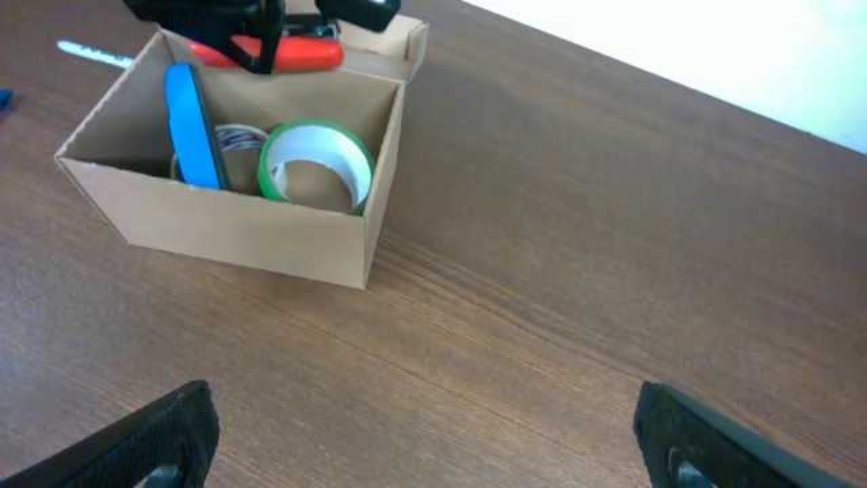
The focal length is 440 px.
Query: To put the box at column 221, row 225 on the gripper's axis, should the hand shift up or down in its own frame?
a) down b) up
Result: a)
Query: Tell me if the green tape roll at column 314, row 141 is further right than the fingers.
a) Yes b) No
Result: b)
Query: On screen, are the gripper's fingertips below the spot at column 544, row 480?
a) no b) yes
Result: a)
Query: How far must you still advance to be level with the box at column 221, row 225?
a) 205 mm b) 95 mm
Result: a)
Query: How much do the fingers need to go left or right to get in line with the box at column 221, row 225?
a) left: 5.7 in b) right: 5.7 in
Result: a)
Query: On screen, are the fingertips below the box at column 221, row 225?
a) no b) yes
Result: b)
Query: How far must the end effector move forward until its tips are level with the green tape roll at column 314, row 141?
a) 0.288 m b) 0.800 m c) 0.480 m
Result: a)
